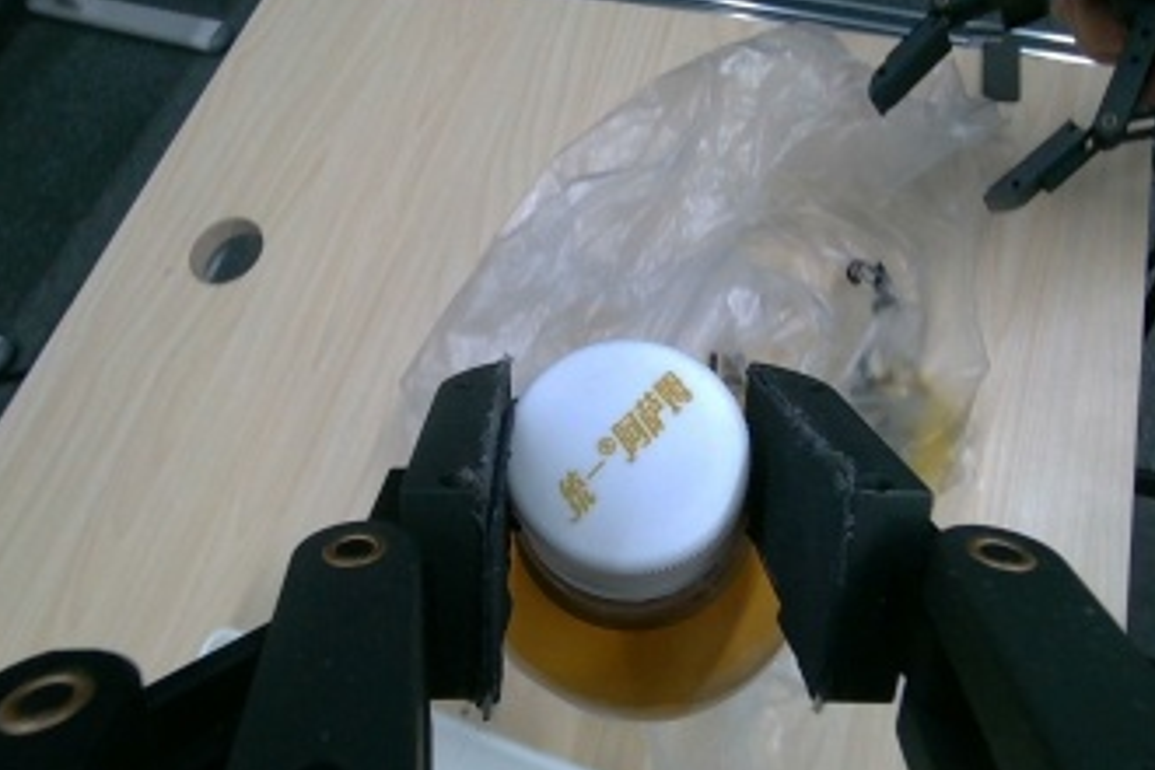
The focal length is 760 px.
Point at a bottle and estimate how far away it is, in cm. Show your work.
Pixel: (642, 631)
Opposite edges: (644, 344), (644, 715)
Apparent size = 715 − 344 = 371 px
Actual size ≈ 4.8 cm
Distance from the camera = focal length × actual size / apparent size = 760 × 4.8 / 371 = 9.8 cm
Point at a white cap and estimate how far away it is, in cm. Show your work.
Pixel: (628, 467)
Opposite edges: (611, 595), (644, 346)
Apparent size = √((644 − 611)² + (595 − 346)²) = 251 px
Actual size ≈ 3.1 cm
Distance from the camera = focal length × actual size / apparent size = 760 × 3.1 / 251 = 9.4 cm
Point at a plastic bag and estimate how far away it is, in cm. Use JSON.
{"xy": [747, 229], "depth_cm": 38.1}
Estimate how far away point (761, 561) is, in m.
0.095
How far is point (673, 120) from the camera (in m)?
0.365
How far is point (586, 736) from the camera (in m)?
0.343
